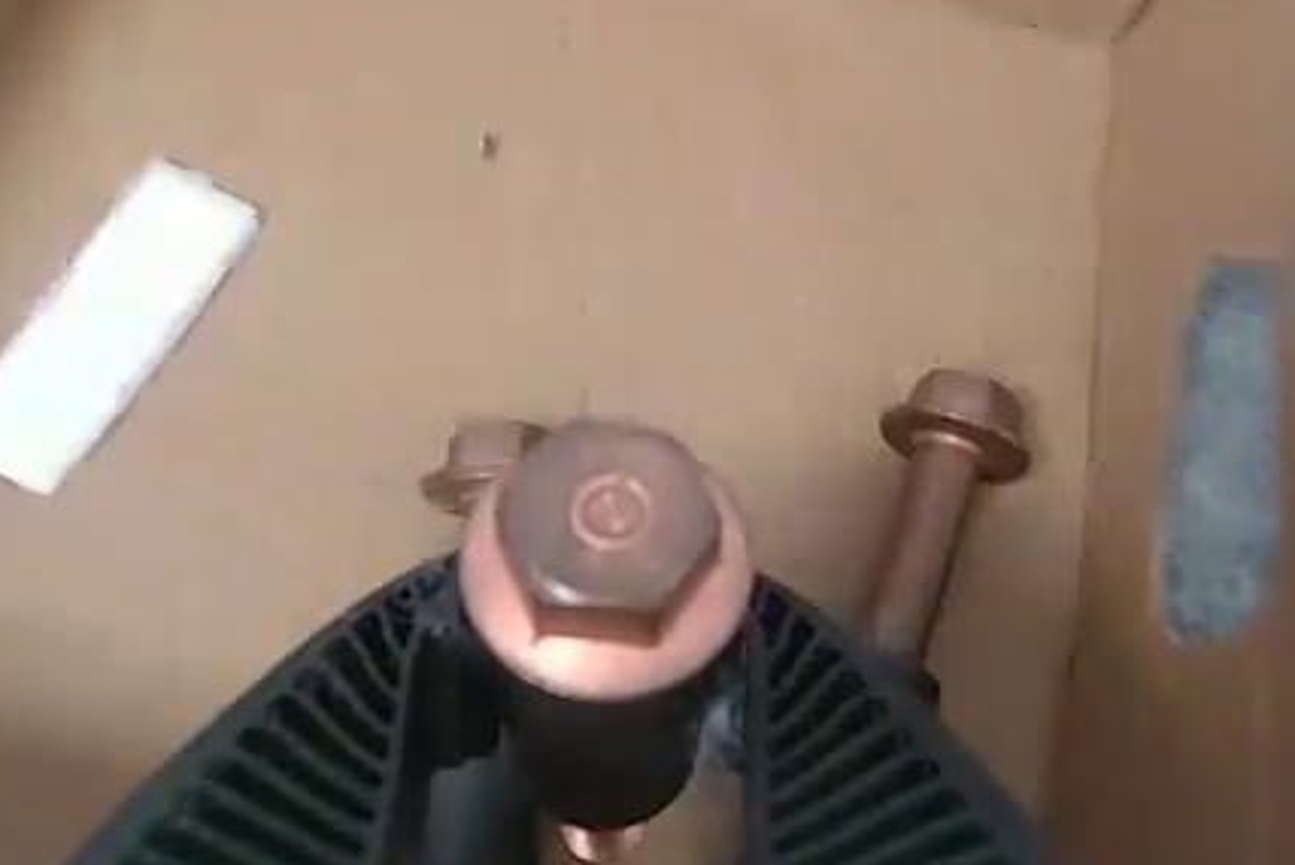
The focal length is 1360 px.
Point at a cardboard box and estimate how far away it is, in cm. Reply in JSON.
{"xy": [586, 92], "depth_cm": 22.4}
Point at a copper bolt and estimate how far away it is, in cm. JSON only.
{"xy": [598, 544], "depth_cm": 10.5}
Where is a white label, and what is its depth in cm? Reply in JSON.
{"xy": [104, 323], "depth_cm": 19.6}
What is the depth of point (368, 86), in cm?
22.0
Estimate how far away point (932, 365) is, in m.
0.21
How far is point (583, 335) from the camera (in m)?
0.20
